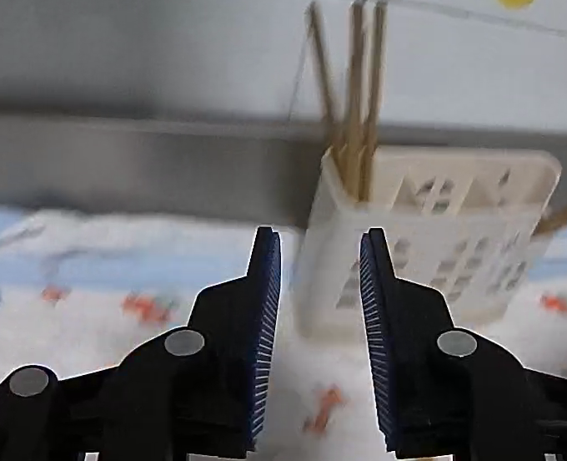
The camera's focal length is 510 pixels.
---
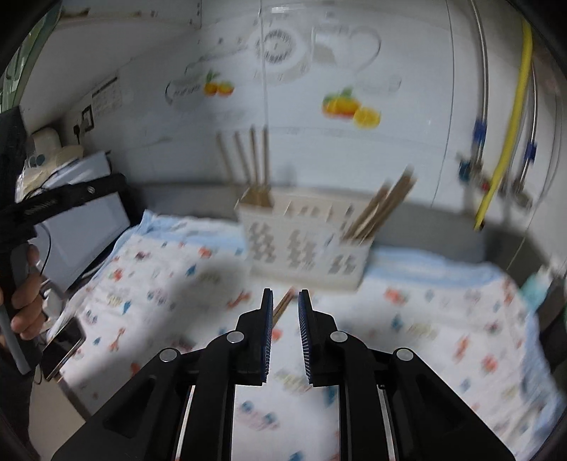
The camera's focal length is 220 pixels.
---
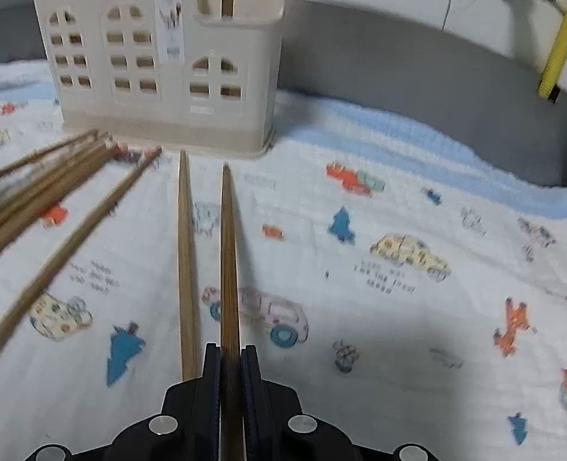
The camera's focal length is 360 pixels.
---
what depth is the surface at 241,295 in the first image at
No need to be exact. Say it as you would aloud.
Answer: Four inches
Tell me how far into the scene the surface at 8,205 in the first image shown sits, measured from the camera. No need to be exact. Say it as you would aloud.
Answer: Sixteen inches
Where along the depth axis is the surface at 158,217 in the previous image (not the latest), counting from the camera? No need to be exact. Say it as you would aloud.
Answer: Twenty-one inches
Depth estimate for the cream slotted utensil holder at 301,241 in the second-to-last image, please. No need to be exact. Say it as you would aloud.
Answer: Twelve inches
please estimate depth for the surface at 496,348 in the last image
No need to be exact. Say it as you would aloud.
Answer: Seven inches
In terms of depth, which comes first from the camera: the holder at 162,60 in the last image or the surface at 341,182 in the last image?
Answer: The holder at 162,60 in the last image
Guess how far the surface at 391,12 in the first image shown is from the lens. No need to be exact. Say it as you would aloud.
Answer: Fifteen inches
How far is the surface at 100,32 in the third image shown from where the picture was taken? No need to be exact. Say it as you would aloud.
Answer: Eight inches
